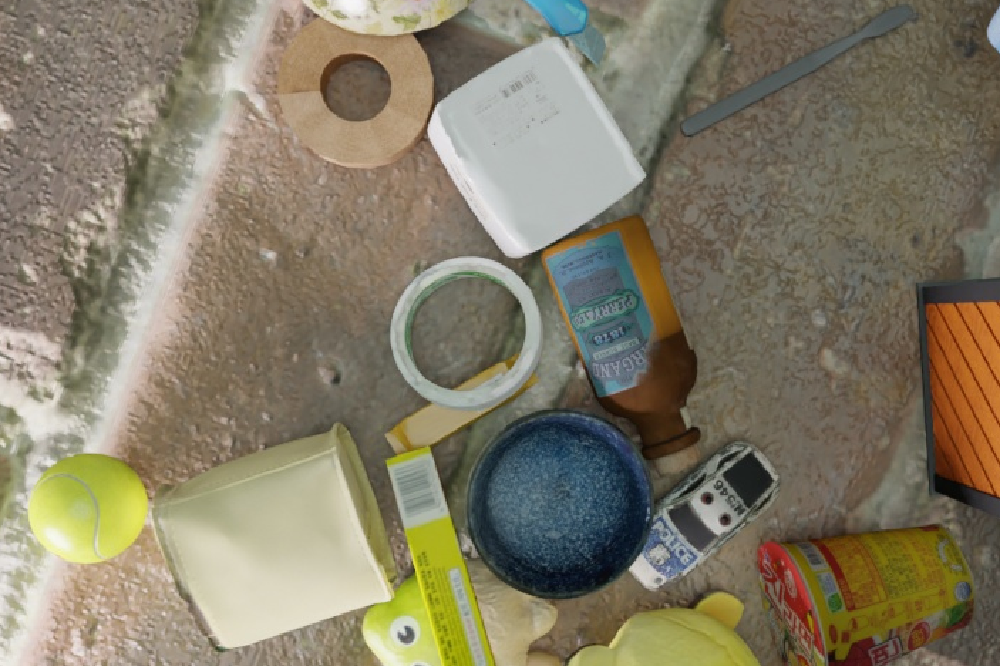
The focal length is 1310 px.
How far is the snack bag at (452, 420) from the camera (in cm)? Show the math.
Edge pixels: (397, 453), (533, 372)
True size: about 9.9 cm
Size in pixels = sqrt((533 - 397)^2 + (453 - 372)^2) = 158 px
Distance from the camera = focal length * true size / size in pixels = 1310 * 9.9 / 158 = 82.1 cm
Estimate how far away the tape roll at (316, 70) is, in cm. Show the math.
Edge pixels: (277, 93), (434, 93)
True size: about 9.7 cm
Size in pixels = 434 - 277 = 157 px
Distance from the camera = focal length * true size / size in pixels = 1310 * 9.7 / 157 = 80.9 cm
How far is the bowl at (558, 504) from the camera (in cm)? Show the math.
Edge pixels: (556, 409), (556, 600)
True size: about 11.8 cm
Size in pixels = 600 - 409 = 191 px
Distance from the camera = focal length * true size / size in pixels = 1310 * 11.8 / 191 = 80.9 cm
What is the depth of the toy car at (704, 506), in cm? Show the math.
Edge pixels: (631, 574), (767, 456)
True size: about 11.4 cm
Size in pixels = sqrt((767 - 631)^2 + (574 - 456)^2) = 180 px
Distance from the camera = focal length * true size / size in pixels = 1310 * 11.4 / 180 = 83.0 cm
